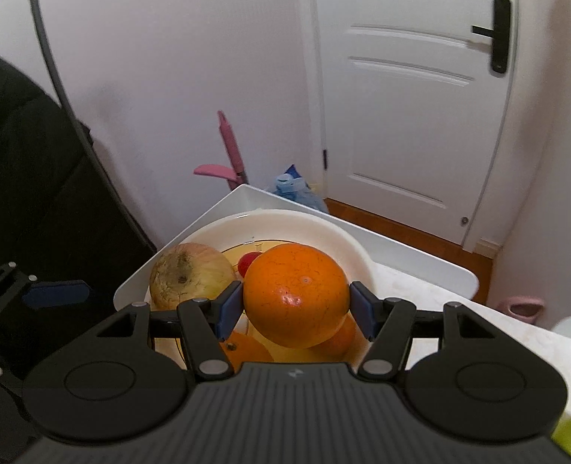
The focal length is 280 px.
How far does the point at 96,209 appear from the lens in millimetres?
444

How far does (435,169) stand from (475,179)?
0.182 metres

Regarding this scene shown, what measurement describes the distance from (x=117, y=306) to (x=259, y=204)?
18.8cm

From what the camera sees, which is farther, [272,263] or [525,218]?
[525,218]

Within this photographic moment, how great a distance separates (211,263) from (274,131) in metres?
0.945

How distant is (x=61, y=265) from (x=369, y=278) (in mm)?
507

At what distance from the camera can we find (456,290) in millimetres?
216

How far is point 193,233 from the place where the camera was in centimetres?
27.1

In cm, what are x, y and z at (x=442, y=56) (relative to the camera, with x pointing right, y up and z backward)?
(53.2, 59.6, -69.8)

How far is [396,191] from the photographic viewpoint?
1.205 meters

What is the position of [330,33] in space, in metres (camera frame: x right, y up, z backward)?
(0.171, 0.779, -0.880)

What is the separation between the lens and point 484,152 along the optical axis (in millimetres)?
819

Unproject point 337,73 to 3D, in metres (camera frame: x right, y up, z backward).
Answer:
(0.210, 0.645, -0.994)

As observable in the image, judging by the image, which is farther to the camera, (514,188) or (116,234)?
(514,188)

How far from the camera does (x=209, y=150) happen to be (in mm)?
830

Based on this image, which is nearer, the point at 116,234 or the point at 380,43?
the point at 116,234

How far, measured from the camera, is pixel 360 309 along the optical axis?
113mm

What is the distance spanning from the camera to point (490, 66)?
60.5 cm

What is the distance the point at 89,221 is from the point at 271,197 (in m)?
0.382

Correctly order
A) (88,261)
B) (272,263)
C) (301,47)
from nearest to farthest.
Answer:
(272,263) < (88,261) < (301,47)

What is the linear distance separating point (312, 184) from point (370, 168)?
1.116 feet

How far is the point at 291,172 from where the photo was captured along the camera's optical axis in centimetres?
124.3

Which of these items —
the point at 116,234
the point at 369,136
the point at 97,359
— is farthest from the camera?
the point at 369,136
